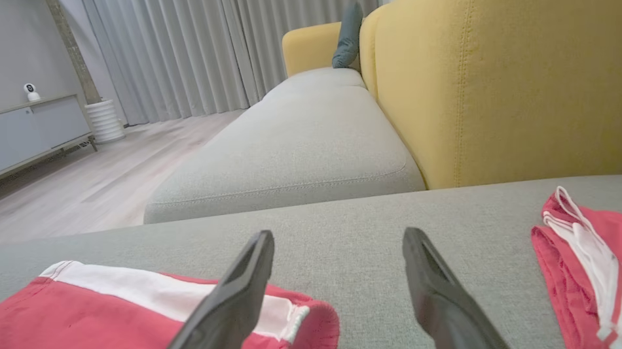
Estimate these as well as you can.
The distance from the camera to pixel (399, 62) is 832 millimetres.
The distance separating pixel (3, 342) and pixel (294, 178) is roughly 436 millimetres.
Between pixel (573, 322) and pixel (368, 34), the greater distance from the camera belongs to pixel (368, 34).
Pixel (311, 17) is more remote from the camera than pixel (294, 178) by 2898 millimetres.
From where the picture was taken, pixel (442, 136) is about 529 millimetres away.
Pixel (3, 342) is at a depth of 235 millimetres.
